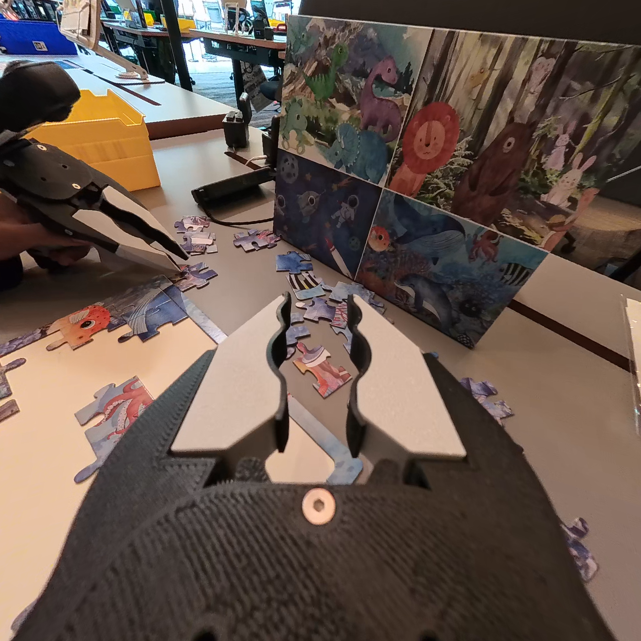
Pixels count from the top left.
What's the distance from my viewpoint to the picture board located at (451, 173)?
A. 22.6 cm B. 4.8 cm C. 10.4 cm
A
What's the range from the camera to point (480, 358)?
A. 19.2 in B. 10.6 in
B
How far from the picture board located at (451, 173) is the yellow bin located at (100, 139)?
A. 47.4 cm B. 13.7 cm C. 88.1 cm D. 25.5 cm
A
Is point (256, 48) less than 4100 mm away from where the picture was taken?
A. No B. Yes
B
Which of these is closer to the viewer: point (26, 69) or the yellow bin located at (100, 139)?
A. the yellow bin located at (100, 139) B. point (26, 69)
B
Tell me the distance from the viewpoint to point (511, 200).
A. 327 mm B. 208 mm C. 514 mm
B
